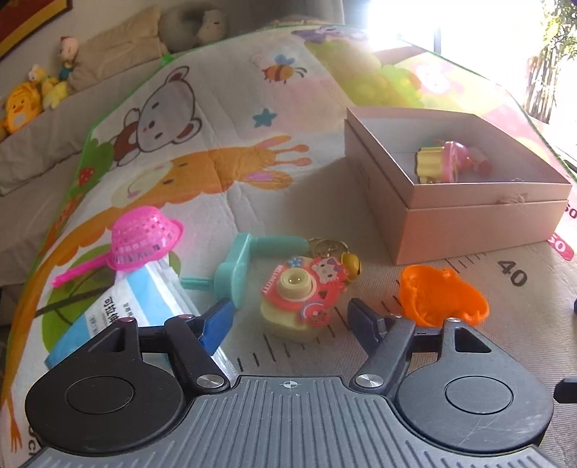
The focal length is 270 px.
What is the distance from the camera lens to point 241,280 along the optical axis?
185 mm

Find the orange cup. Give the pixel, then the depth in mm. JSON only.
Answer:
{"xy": [440, 299], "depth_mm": 149}

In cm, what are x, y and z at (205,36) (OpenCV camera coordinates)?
(-35.7, -86.7, 88.2)

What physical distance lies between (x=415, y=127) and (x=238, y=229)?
26.3 centimetres

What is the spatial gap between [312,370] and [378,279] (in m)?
0.082

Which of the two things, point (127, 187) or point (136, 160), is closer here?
point (127, 187)

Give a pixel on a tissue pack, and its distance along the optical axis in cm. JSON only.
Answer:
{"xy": [123, 306], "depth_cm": 12.6}

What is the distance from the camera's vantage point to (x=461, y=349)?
0.249 ft

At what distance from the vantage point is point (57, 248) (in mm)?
264

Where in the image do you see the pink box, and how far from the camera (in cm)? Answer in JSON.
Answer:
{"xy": [469, 212], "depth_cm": 15.9}

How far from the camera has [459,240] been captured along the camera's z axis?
0.576ft

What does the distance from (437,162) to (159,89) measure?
60.8 cm

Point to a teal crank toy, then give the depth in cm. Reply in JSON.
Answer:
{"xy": [245, 263], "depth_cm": 19.7}

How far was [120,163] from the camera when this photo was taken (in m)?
0.513

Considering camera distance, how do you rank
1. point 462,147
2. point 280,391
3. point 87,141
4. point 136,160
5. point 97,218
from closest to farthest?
point 280,391
point 462,147
point 97,218
point 136,160
point 87,141

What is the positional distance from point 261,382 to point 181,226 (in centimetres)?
21.1

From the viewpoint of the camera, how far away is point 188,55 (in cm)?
51.0

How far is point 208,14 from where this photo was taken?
2.797ft

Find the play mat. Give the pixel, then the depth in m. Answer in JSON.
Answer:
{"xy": [359, 358], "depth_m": 0.142}

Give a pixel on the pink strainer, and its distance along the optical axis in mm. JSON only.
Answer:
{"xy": [144, 238], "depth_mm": 204}

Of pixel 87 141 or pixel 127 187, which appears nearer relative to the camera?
pixel 127 187

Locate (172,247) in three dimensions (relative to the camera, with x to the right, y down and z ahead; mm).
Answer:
(-102, 9, 222)

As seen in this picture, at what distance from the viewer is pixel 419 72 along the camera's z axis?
41.2 cm
